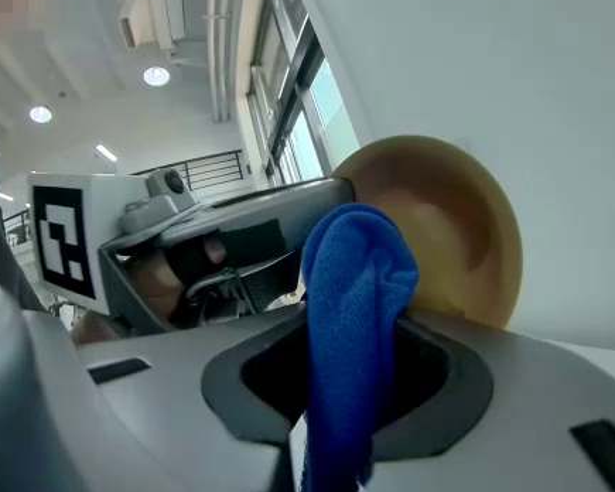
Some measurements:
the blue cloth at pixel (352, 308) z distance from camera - 0.083 m
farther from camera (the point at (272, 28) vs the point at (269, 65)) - the point at (269, 65)
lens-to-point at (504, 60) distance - 0.217 m
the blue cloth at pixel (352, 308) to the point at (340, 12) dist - 1.127 m
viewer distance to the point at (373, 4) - 0.423 m
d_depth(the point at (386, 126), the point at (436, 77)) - 0.240 m
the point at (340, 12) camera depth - 0.575 m
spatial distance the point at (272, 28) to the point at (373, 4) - 3.100 m
